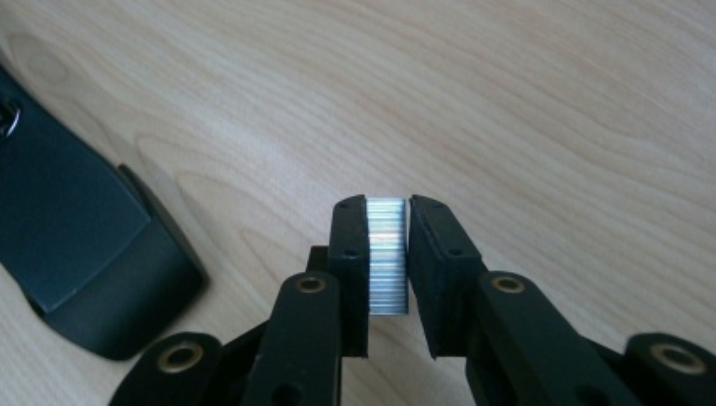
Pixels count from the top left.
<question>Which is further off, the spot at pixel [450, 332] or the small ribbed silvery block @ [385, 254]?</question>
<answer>the small ribbed silvery block @ [385, 254]</answer>
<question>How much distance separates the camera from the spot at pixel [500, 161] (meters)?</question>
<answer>0.148 meters</answer>
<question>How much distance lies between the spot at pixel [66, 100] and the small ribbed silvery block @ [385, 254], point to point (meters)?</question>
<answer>0.168 meters</answer>
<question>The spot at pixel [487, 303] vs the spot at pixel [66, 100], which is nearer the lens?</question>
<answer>the spot at pixel [487, 303]</answer>
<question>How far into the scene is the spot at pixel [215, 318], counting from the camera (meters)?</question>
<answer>0.130 meters</answer>
